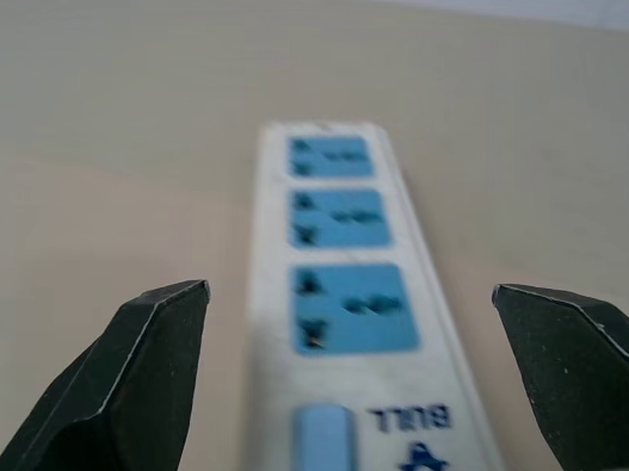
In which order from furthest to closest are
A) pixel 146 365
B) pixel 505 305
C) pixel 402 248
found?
1. pixel 402 248
2. pixel 505 305
3. pixel 146 365

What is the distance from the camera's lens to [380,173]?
19.4 cm

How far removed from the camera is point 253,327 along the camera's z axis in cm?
13.0

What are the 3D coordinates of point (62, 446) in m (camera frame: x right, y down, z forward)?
(-0.031, 0.026, 0.056)

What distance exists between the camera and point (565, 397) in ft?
0.259

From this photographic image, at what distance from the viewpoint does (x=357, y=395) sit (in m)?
0.115

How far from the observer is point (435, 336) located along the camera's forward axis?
5.12 inches

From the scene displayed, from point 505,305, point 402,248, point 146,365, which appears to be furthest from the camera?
point 402,248

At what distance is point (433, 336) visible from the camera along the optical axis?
130 mm

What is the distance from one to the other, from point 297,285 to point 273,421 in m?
0.045

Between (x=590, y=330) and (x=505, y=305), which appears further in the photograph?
(x=505, y=305)

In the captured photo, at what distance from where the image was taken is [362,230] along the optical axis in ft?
0.543

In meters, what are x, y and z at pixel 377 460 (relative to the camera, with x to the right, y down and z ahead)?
(0.014, 0.050, 0.103)

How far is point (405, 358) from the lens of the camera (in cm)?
12.4

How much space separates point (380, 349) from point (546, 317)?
50 mm

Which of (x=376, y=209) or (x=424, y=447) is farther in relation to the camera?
(x=376, y=209)

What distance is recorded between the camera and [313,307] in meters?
0.136

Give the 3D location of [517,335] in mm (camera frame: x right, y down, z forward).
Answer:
(42, 21, 96)

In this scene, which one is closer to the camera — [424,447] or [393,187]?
[424,447]

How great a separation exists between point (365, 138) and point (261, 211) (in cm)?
7.0

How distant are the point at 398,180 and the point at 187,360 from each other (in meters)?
0.127

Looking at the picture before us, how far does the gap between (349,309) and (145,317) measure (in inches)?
3.03
